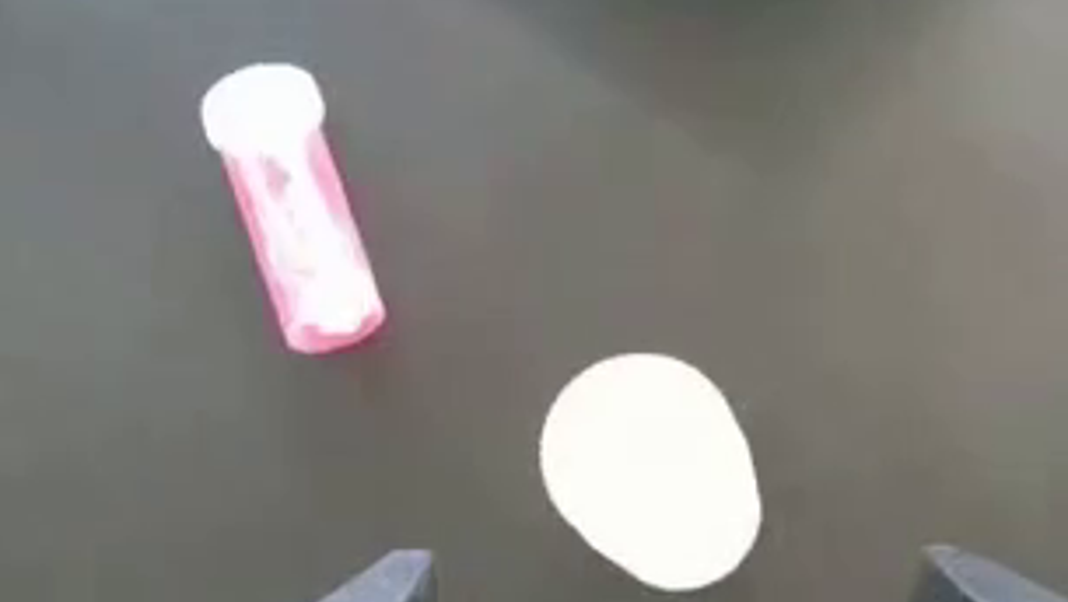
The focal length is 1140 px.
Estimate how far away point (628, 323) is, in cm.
25.3
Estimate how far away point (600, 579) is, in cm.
23.9
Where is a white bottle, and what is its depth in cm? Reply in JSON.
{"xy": [653, 470], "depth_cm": 18.2}
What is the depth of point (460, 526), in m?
0.248
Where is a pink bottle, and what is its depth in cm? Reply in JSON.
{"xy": [292, 211], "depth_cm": 25.6}
